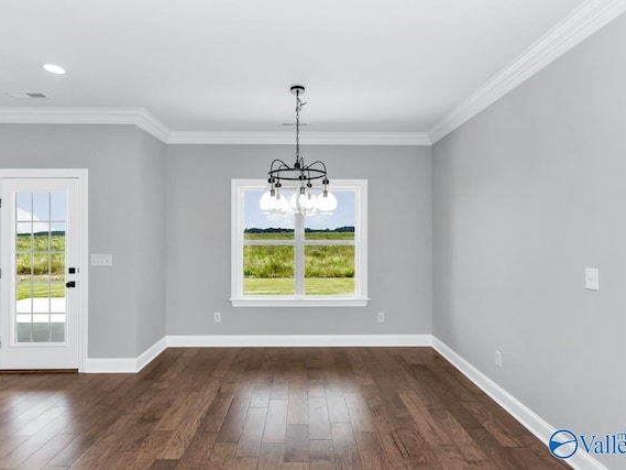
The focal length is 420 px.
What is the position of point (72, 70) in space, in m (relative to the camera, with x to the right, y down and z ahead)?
(-1.90, -1.29, 3.26)

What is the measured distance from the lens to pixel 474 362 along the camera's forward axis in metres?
4.01

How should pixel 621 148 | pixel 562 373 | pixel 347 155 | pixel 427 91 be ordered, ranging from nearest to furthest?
pixel 621 148 < pixel 562 373 < pixel 427 91 < pixel 347 155

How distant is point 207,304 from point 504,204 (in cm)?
361

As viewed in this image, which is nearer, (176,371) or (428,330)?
(176,371)

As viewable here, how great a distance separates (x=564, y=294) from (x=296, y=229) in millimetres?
3358

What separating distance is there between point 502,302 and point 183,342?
3737 millimetres

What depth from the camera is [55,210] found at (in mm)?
4302

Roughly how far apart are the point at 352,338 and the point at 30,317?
11.8 ft

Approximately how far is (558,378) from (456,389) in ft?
4.11

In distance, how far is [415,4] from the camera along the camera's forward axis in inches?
92.0

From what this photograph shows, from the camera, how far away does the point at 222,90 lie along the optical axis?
3700 millimetres

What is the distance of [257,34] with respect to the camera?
2.67 metres

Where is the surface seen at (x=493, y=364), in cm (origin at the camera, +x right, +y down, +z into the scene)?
(157, 113, 362)

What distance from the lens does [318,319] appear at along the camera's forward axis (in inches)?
209

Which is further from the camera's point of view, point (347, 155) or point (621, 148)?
point (347, 155)

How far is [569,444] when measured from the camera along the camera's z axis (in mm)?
2589

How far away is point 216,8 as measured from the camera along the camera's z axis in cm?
236

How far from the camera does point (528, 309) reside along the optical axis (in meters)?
3.08

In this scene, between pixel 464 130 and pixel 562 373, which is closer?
pixel 562 373

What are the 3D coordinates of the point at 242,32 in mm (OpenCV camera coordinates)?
(-449, -1288, 2644)

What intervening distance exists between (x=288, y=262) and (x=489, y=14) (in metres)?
3.69

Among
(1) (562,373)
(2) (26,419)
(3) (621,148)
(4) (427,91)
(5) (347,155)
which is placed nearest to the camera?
(3) (621,148)
